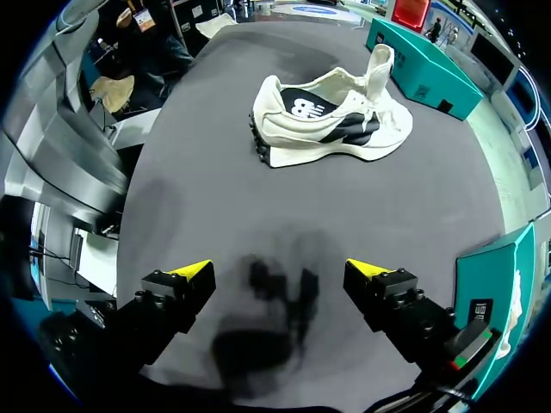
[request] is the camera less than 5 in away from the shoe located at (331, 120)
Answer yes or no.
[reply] No
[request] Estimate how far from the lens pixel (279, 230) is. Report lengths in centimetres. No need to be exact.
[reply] 24 cm
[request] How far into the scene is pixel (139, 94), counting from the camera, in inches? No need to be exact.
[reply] 59 in
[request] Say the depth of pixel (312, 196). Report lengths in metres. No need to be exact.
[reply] 0.25 m
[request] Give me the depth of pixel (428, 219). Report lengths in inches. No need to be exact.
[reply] 9 in
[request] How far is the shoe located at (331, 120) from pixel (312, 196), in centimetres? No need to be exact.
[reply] 11 cm
